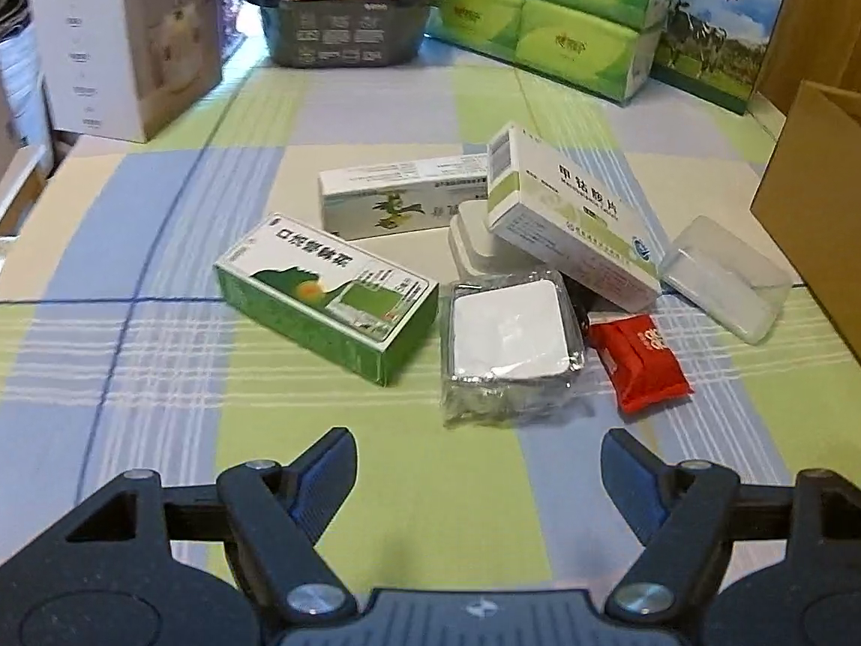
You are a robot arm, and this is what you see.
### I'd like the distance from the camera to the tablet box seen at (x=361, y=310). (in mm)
roughly 276 millimetres

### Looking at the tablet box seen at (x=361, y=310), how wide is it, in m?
roughly 0.062 metres

